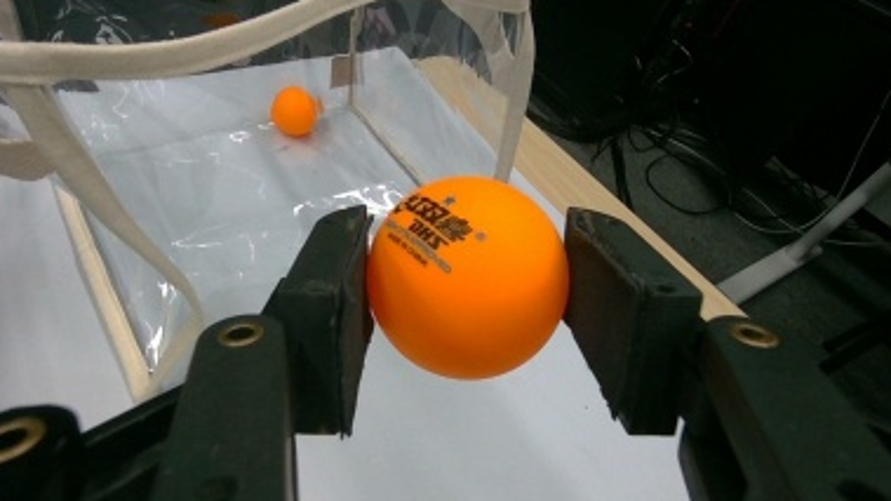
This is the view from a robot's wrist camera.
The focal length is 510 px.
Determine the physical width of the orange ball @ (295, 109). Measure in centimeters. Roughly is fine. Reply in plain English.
To grasp the orange ball @ (295, 109), the gripper must open about 4 centimeters.
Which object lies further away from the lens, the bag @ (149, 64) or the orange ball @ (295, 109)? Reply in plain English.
Of the bag @ (149, 64) and the orange ball @ (295, 109), the one sitting further away is the orange ball.
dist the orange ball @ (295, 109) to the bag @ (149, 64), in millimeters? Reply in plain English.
distance from the orange ball @ (295, 109) to the bag @ (149, 64) is roughly 278 millimeters
